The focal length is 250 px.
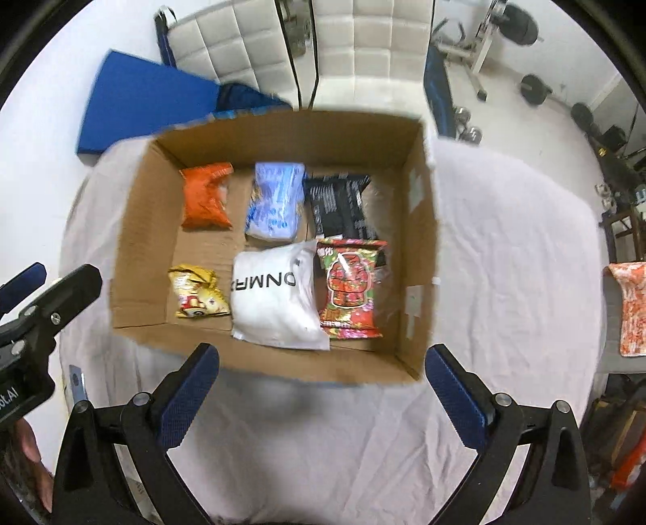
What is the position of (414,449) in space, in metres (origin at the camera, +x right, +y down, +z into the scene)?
(0.124, 0.234, 0.261)

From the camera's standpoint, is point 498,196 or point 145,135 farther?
point 145,135

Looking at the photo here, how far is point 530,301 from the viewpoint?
0.273 meters

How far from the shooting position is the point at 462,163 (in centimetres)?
29.7

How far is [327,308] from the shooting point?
261mm

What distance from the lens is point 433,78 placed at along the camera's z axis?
0.956 m

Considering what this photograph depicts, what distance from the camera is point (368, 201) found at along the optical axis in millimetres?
300

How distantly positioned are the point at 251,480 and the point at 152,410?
1.097ft

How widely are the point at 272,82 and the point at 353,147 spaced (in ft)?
2.275

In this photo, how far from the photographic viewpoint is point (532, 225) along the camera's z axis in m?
0.280

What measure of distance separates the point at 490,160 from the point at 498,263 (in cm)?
16.6

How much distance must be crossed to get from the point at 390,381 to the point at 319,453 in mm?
181

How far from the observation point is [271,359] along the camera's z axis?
0.232 meters

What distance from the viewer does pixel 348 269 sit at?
10.30 inches

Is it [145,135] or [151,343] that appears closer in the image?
[151,343]

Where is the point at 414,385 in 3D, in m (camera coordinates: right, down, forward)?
(0.114, 0.136, 0.274)

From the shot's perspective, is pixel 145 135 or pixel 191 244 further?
pixel 145 135

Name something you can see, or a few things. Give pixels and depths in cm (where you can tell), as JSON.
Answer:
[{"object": "cardboard box", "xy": [133, 250], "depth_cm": 24.3}, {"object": "orange-and-white packet", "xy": [630, 307]}, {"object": "cloth-covered table", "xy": [504, 242], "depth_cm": 28.5}]
